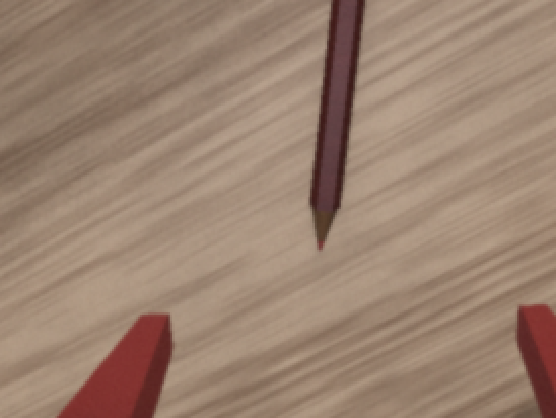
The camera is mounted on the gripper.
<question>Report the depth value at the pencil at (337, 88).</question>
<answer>The pencil at (337, 88) sits about 10 in away.</answer>
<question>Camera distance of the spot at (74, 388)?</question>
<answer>About 13 in.</answer>
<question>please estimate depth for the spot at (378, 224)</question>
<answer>Estimated at 11 in.</answer>
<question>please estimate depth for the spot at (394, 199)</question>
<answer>Roughly 11 in.</answer>
